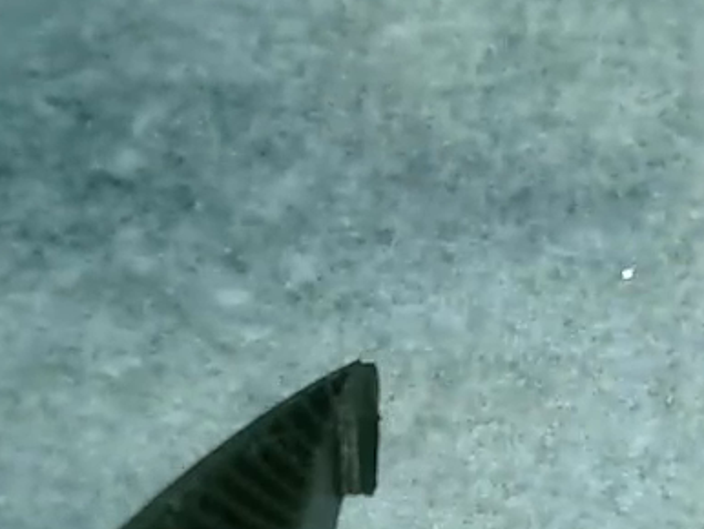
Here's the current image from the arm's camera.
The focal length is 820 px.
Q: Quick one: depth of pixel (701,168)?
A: 14.6 centimetres.
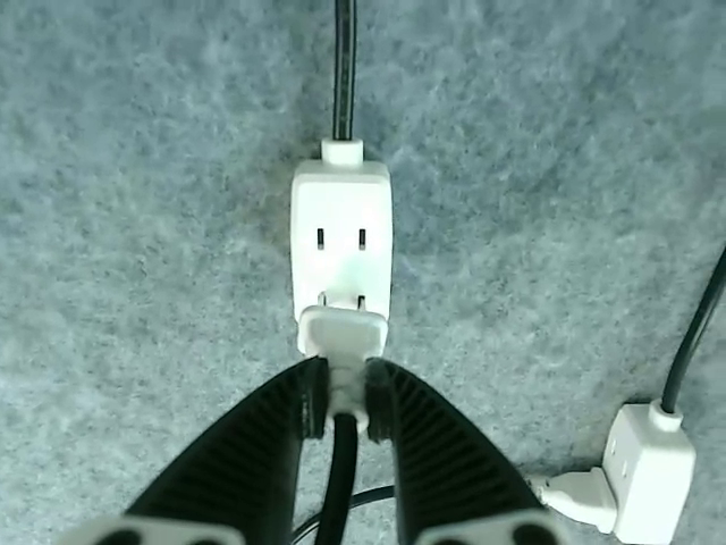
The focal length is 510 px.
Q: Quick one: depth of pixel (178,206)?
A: 14.1 centimetres.
